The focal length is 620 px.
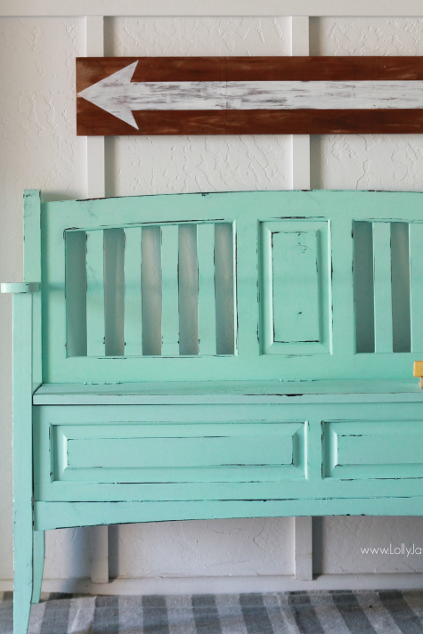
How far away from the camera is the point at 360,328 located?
6.34ft

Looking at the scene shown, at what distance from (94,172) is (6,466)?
0.96m

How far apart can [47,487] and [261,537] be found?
74 centimetres

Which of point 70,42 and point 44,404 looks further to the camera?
point 70,42

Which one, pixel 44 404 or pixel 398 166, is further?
pixel 398 166

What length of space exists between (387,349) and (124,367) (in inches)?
30.2

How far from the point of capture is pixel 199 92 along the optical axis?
6.23ft

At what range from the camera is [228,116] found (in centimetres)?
191

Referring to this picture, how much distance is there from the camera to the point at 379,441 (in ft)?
5.17

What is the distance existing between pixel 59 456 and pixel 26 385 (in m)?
0.20

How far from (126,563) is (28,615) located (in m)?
0.39

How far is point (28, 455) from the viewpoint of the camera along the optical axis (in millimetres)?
1570

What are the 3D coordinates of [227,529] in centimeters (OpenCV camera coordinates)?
(5, 67, 196)

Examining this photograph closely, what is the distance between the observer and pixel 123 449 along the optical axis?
156cm

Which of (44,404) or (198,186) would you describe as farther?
(198,186)

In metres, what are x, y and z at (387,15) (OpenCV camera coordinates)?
(0.54, -0.92, 1.93)

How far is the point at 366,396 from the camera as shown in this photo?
157 cm

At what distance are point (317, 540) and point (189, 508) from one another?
0.60m

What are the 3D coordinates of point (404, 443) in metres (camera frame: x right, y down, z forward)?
(0.49, 0.32, 1.58)

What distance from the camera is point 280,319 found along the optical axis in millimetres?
1797

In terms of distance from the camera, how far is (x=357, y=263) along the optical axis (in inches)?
75.9
